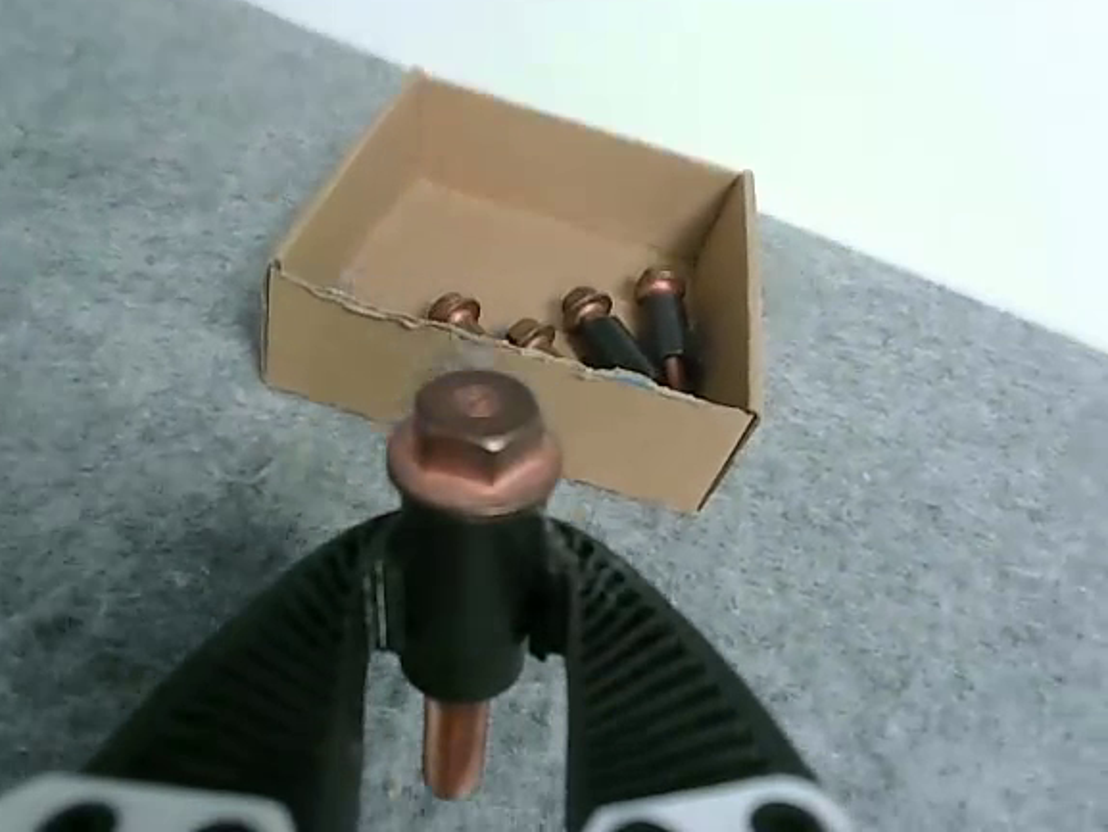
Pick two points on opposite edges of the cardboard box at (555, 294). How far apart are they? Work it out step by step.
True span ≈ 15.1 cm
Edge pixels: (298, 216), (759, 357)
Span in the image = √((759 - 298)² + (357 - 216)²) = 482 px
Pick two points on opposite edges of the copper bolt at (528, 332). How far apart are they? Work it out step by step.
True span ≈ 1.7 cm
Edge pixels: (509, 328), (554, 339)
Span in the image = √((554 - 509)² + (339 - 328)²) = 46 px
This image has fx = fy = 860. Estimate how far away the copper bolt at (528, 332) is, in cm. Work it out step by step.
Distance = focal length · true span / span in the image = 860 · 1.7 / 46 = 31.8 cm
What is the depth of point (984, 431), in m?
0.357
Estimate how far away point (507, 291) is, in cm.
34.9
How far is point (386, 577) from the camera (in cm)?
11.0
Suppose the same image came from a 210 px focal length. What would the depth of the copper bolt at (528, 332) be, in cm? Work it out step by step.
Distance = focal length · true span / span in the image = 210 · 1.7 / 46 = 7.8 cm
